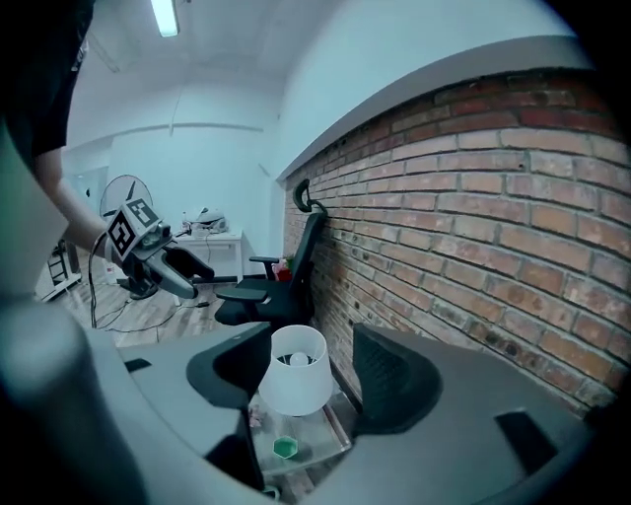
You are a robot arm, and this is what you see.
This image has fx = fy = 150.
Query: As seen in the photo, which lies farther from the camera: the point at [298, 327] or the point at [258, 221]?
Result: point at [258, 221]
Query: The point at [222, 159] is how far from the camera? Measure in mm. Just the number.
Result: 1532
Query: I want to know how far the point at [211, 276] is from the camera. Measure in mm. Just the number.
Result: 269
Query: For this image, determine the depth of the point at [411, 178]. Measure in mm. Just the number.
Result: 414
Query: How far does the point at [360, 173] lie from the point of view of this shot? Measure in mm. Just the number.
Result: 634
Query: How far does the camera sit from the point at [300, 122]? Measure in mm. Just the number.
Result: 935
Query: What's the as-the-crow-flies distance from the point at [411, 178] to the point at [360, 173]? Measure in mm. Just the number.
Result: 272
